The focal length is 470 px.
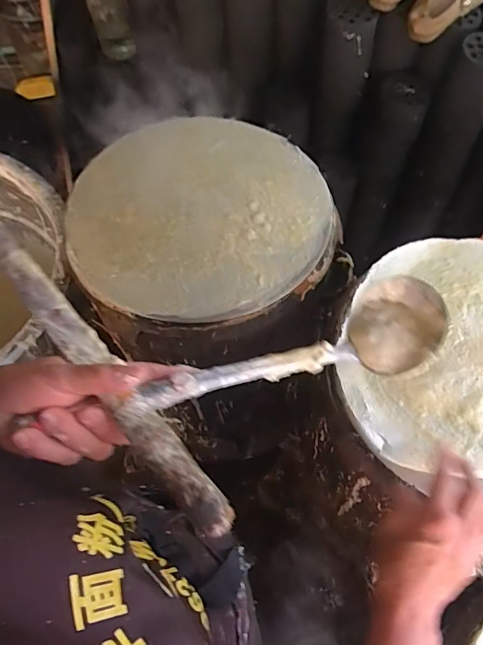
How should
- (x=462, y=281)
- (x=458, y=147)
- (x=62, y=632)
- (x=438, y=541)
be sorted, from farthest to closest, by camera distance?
(x=458, y=147), (x=462, y=281), (x=438, y=541), (x=62, y=632)

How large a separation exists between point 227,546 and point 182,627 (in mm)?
219

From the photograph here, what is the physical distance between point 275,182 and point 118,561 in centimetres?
58.1

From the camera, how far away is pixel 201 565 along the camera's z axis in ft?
1.301

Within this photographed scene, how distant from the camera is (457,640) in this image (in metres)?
0.406

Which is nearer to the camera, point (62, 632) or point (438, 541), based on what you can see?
point (62, 632)

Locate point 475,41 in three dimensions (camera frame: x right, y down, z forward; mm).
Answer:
(432, -486, 916)

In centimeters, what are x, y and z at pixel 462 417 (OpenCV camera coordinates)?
(26.2, 11.6, 50.9)

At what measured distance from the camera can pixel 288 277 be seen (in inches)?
25.63

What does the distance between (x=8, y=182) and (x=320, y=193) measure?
2.049ft

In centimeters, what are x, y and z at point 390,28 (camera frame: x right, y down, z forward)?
(29.8, -54.2, 100.3)

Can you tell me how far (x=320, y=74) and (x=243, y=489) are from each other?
1035 millimetres

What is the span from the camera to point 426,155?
1062 mm

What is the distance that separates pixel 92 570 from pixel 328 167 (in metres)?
1.067

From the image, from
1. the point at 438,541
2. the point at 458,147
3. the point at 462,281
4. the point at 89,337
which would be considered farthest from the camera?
the point at 458,147

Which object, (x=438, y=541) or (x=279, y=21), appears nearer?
(x=438, y=541)

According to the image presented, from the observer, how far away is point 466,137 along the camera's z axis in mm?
1017

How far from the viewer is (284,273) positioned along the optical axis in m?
0.654

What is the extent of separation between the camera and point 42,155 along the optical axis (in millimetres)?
1240

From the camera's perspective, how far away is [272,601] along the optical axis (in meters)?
1.132

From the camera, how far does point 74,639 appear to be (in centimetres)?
23.7

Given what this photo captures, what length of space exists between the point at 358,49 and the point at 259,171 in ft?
1.523
